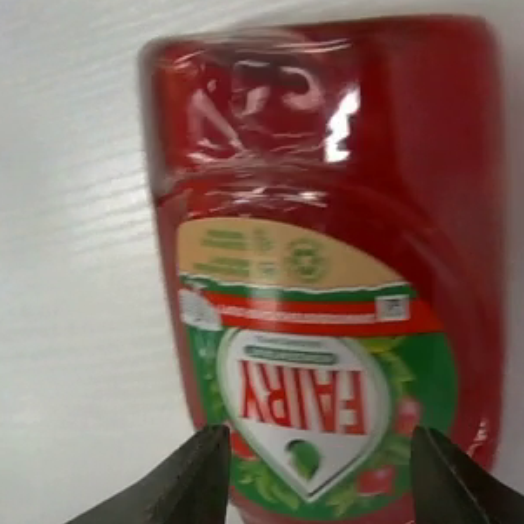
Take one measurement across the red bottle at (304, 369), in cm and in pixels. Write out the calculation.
Real size: about 8.2 cm
Edge pixels: (184, 380), (502, 352)
Size in the image = sqrt((502 - 184)^2 + (380 - 352)^2) = 319 px
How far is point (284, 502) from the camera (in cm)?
17.7
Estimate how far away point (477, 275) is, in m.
0.16
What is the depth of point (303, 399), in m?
0.16
